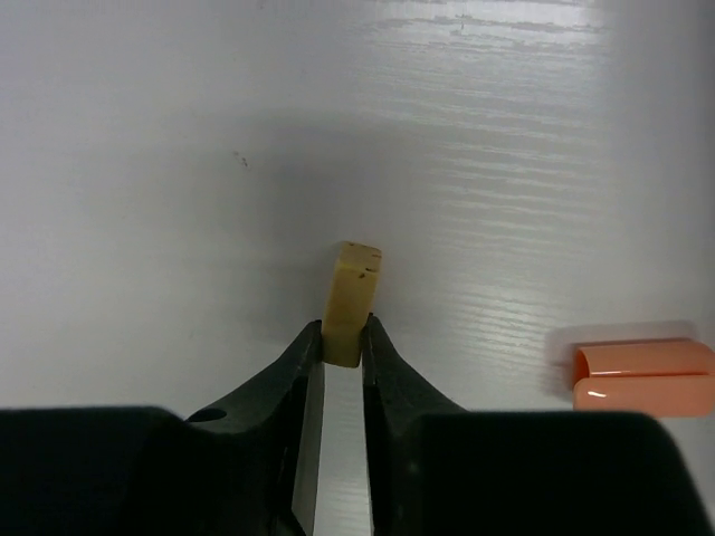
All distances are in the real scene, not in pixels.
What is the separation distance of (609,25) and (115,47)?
0.463 ft

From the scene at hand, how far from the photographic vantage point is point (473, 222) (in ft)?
0.461

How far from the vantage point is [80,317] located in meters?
0.163

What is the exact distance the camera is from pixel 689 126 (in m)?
0.126

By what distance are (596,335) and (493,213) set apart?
0.057m

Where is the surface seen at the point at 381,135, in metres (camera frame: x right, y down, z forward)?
(0.007, -0.041, 0.133)

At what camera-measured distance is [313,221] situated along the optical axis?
144mm

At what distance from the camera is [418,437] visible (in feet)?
0.109

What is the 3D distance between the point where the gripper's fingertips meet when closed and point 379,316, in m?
0.013

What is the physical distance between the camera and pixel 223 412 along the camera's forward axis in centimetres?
7.3

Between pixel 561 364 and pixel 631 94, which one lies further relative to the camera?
pixel 561 364

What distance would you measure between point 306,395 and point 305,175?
7.4cm

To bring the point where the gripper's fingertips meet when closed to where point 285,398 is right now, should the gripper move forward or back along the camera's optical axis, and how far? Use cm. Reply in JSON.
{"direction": "back", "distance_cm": 6.7}

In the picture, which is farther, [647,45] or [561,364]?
[561,364]

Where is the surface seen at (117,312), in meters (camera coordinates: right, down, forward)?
(-0.089, 0.015, 0.161)

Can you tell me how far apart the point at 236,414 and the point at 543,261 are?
0.111 meters

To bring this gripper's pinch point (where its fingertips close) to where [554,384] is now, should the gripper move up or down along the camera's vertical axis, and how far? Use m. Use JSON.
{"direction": "down", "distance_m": 0.022}

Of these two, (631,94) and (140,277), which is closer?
(631,94)

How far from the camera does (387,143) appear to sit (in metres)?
0.134

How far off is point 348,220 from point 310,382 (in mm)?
62

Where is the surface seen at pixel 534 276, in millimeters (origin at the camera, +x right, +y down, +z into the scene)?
(58, 2, 145)

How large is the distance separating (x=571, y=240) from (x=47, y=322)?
18.9cm

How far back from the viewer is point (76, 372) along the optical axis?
172mm

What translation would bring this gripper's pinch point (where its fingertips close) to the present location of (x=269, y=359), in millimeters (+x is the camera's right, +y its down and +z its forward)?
(-28, 13, 14)

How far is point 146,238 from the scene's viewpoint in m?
0.150
